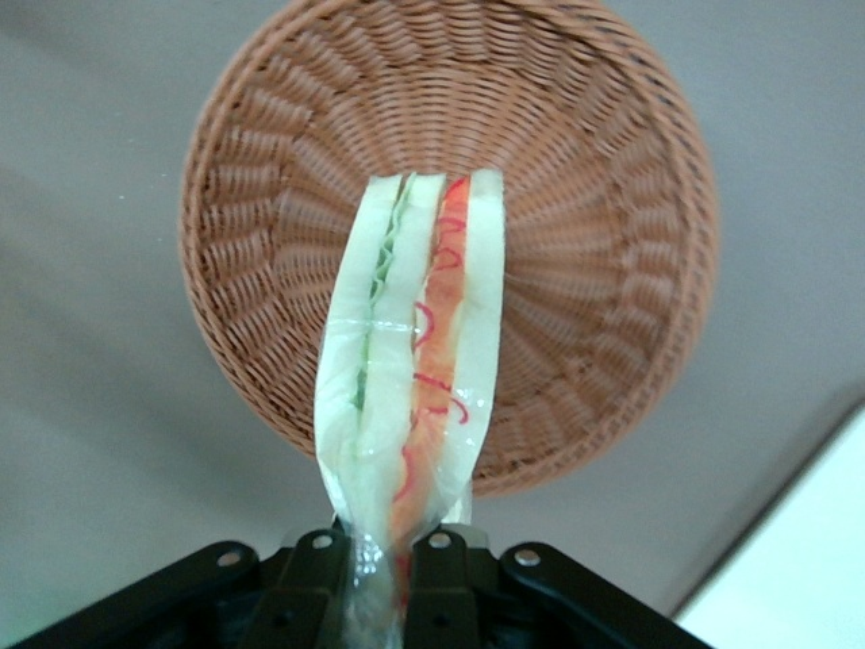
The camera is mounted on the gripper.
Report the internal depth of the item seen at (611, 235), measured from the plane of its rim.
2 inches.

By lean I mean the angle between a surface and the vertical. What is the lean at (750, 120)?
90 degrees.

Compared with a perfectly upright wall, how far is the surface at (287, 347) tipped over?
31 degrees.

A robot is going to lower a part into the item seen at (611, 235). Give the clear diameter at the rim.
11 inches.

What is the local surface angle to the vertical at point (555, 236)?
89 degrees.

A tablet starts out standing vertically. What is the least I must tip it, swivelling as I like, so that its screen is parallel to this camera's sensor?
71 degrees.

